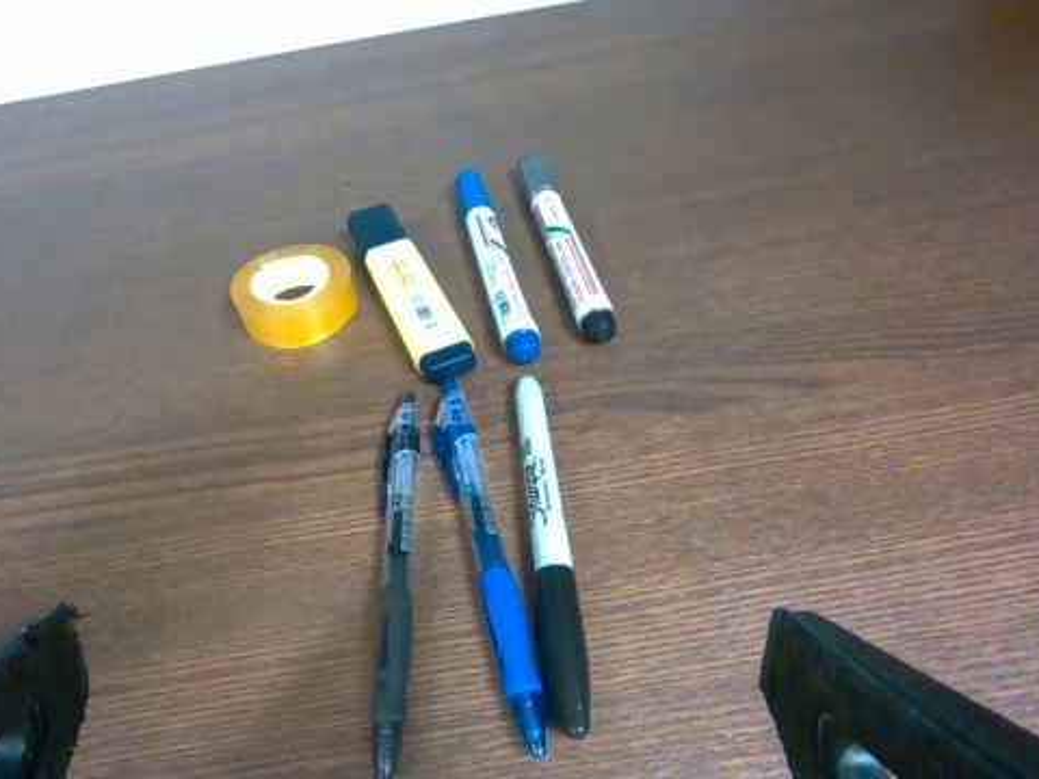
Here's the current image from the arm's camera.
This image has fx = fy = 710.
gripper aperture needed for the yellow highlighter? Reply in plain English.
2.6 centimeters or so.
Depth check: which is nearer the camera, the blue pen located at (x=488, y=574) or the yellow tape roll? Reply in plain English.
Looks like the blue pen.
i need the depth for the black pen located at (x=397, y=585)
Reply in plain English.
23.1 centimeters.
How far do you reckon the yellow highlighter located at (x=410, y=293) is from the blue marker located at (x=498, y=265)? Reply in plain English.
4.3 centimeters
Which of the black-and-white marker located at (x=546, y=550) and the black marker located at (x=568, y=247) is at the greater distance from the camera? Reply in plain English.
That would be the black marker.
